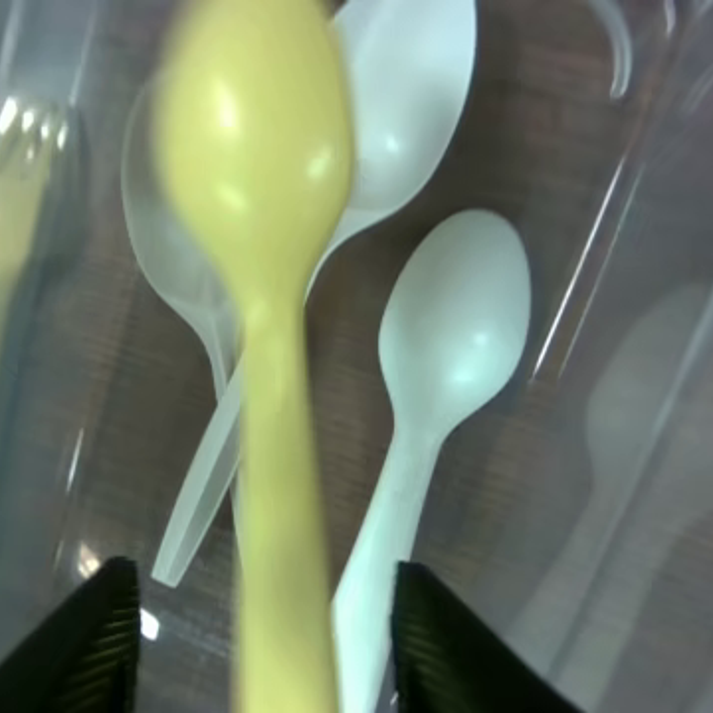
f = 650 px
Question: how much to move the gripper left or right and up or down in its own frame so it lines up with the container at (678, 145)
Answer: Right by 9.7 cm, up by 5.3 cm.

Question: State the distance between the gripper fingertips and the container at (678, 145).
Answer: About 14.1 cm.

